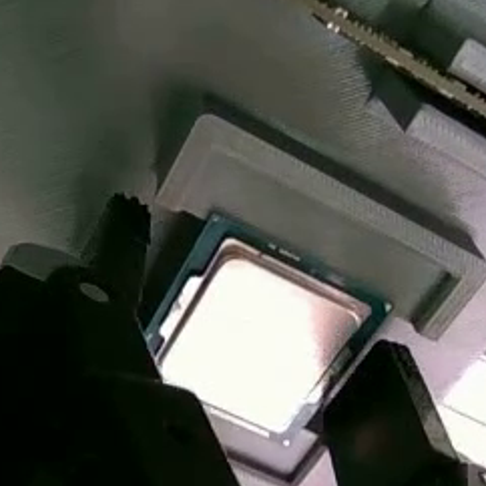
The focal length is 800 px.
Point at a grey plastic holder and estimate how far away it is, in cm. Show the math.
Location: (250, 175)
Edges: (181, 151), (471, 294)
Size in pixels = sqrt((471 - 181)^2 + (294 - 151)^2) = 323 px
Actual size ≈ 5.8 cm
Depth = focal length * actual size / size in pixels = 800 * 5.8 / 323 = 14.4 cm
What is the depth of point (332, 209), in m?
0.13
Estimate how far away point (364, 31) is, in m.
0.11
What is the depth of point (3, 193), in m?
0.15
